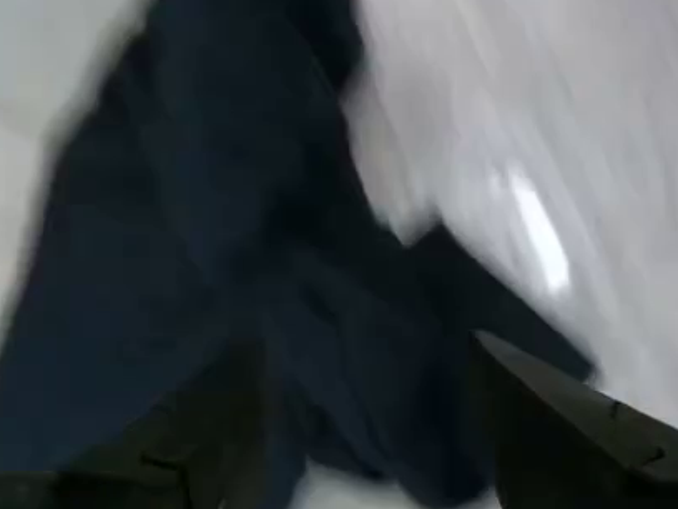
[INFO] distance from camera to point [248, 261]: 24.5 cm.
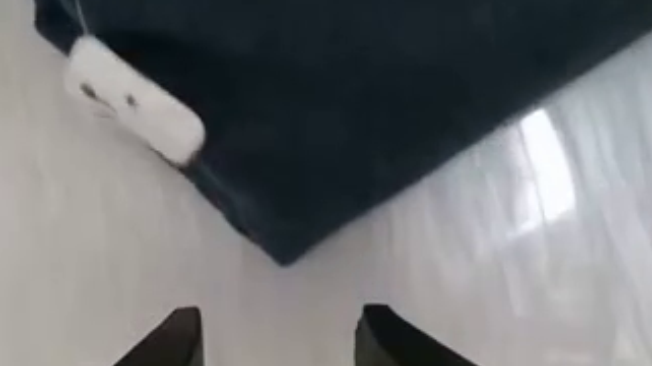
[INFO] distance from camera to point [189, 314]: 9.6 cm.
